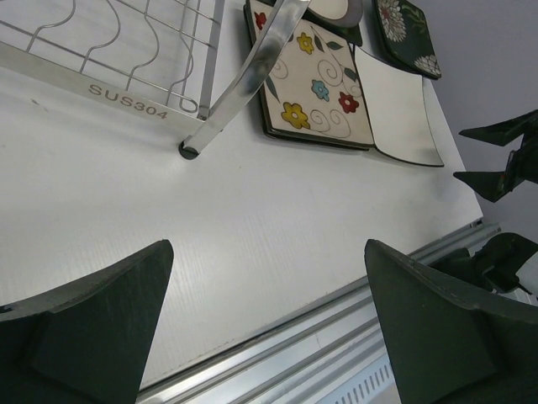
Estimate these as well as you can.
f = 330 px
sideways offset the flowered plate @ column 315, row 84 vs gripper
A rough figure will do. Reply in plain English. -> Roughly 7 cm to the right for the flowered plate @ column 315, row 84.
